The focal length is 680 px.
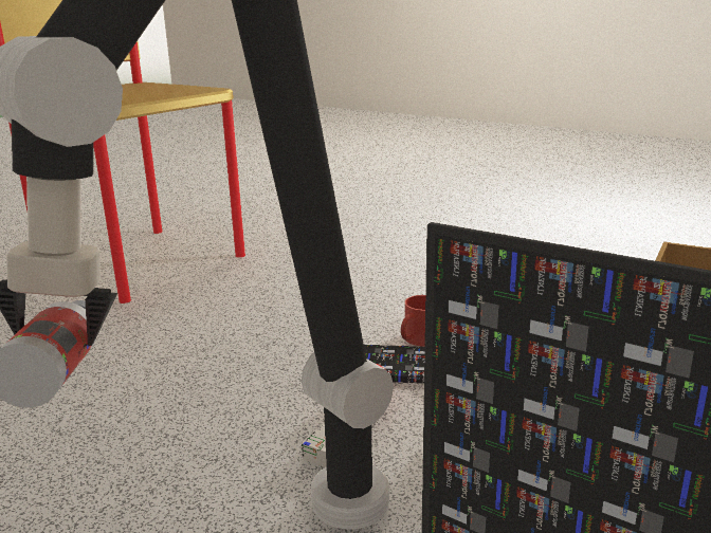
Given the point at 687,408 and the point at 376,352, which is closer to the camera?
the point at 687,408

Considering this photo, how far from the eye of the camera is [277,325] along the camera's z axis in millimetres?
1492

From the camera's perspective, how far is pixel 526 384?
62.1 centimetres

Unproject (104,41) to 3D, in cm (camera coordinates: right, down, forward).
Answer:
(-20.4, -18.2, 54.4)

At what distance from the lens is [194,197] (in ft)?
8.248

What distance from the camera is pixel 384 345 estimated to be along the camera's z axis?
53.76 inches

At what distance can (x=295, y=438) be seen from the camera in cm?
110.2

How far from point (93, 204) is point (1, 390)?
203.7cm

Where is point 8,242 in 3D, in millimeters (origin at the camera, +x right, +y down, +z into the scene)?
(-1069, -73, 2068)

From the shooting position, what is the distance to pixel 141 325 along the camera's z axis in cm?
150.7

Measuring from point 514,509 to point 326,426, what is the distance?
0.296 metres

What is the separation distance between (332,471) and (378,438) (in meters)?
0.201

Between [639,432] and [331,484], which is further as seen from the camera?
[331,484]

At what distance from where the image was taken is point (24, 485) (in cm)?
100.4

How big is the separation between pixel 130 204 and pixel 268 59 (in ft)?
6.314

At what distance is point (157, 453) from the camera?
107.2 centimetres

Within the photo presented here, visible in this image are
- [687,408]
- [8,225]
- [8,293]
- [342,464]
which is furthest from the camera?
[8,225]
